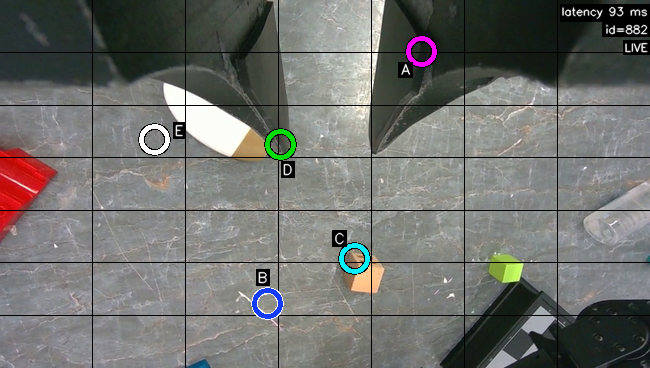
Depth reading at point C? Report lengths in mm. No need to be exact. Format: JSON {"estimate_mm": 345}
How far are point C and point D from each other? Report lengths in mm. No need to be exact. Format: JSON {"estimate_mm": 239}
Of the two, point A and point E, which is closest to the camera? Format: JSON {"estimate": "point A"}
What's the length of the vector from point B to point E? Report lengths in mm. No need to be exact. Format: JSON {"estimate_mm": 198}
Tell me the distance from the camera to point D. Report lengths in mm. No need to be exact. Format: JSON {"estimate_mm": 131}
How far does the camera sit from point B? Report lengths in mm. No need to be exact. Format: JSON {"estimate_mm": 352}
